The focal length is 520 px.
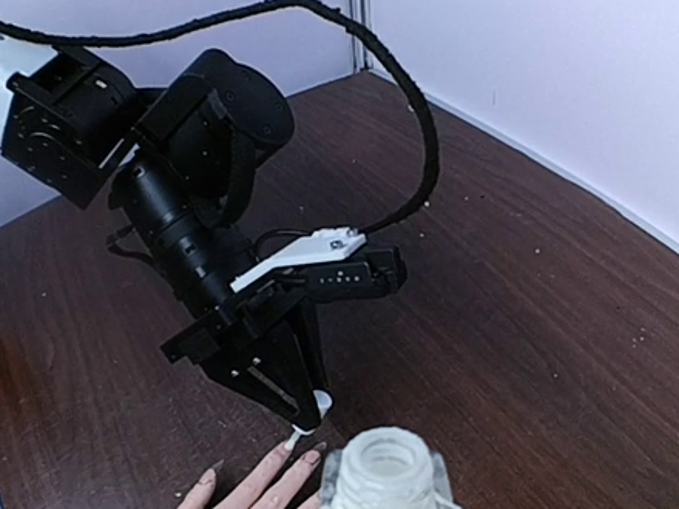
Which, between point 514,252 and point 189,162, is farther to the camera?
point 514,252

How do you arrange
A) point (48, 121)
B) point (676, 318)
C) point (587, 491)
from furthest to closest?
point (676, 318), point (587, 491), point (48, 121)

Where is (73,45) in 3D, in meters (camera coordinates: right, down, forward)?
(-0.171, -0.135, 0.289)

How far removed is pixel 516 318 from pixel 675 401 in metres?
0.17

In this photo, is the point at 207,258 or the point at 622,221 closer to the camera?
the point at 207,258

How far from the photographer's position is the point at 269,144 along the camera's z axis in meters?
0.27

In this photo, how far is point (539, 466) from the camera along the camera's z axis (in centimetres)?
34.8

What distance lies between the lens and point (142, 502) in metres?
0.35

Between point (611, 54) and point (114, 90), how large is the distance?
1.671ft

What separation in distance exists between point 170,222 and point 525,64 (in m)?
0.53

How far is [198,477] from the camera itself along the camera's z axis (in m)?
0.37

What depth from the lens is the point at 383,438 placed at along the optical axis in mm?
71

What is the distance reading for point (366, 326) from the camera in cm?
46.4

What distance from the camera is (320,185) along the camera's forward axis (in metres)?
0.63

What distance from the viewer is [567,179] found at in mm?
605

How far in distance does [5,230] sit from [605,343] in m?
0.75

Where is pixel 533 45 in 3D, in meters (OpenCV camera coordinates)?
(0.242, -0.270, 0.601)

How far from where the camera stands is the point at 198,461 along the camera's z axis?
14.85 inches

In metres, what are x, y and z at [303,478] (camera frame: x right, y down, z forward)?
(-0.027, 0.155, 0.341)

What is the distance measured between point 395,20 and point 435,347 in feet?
1.95

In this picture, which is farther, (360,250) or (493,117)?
(493,117)

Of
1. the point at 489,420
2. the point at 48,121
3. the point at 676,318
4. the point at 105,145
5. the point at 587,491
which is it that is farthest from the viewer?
the point at 676,318

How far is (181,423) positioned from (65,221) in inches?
14.85
